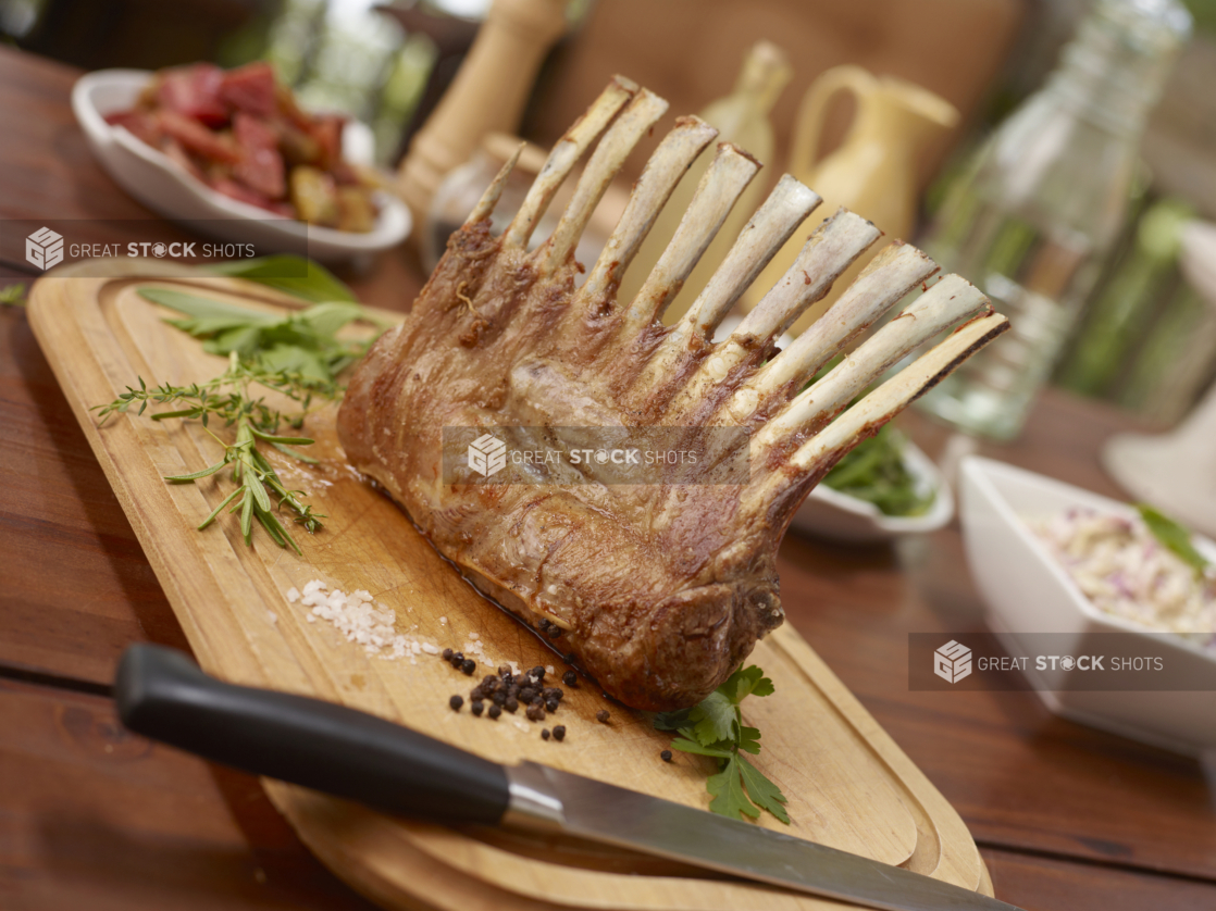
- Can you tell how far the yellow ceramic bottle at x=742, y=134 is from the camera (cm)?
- I'd estimate 71.9 cm.
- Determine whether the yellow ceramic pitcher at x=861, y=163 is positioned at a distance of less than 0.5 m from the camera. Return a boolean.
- False
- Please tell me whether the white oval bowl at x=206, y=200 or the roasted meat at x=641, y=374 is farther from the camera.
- The white oval bowl, I'd say.
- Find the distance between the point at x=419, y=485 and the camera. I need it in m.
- About 0.494 m from the camera.
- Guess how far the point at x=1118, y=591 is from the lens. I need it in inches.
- That's 23.2 in.
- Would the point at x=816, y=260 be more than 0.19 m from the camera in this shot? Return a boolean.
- True
